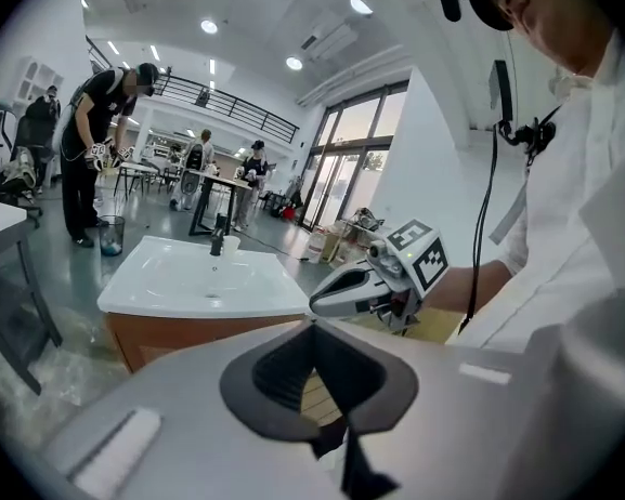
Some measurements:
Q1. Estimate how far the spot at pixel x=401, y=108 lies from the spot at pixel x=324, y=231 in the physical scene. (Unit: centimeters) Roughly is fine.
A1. 331 centimeters.

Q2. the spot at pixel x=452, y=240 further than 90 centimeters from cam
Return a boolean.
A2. True

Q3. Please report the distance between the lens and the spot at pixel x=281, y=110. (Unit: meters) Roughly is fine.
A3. 4.50 meters.

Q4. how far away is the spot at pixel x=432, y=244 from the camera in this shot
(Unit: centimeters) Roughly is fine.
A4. 17 centimeters.

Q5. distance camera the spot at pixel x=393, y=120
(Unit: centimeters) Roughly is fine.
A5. 276 centimeters.

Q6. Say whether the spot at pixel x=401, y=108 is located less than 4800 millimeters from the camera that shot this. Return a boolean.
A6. True

